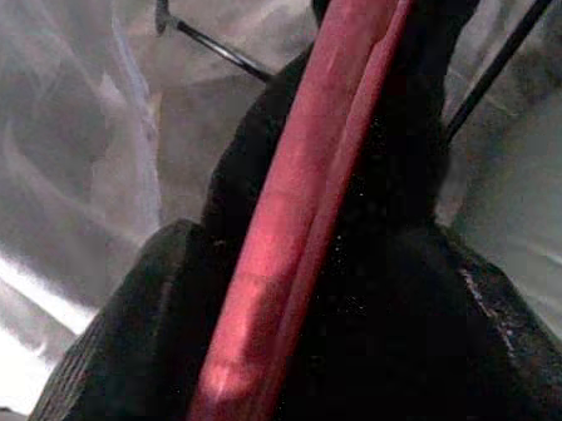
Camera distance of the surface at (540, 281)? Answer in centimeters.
38.9 centimeters
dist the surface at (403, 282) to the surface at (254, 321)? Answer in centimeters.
2.8 centimeters
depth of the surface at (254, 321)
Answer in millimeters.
68 millimeters
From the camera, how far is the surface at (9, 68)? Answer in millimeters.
266 millimeters
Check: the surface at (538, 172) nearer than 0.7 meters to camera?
yes
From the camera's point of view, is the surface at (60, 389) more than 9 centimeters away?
no
